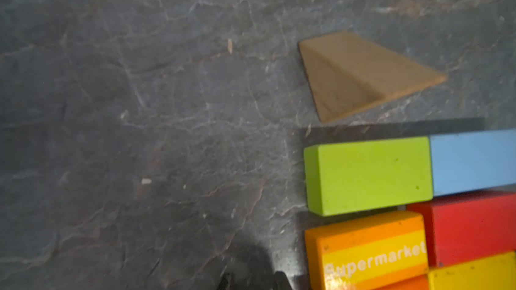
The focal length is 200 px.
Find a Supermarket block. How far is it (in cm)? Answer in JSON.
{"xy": [366, 253], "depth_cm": 9.6}
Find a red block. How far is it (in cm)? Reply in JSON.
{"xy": [474, 227], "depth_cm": 10.8}
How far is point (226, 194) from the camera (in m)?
0.10
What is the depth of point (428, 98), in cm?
12.0
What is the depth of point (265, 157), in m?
0.10
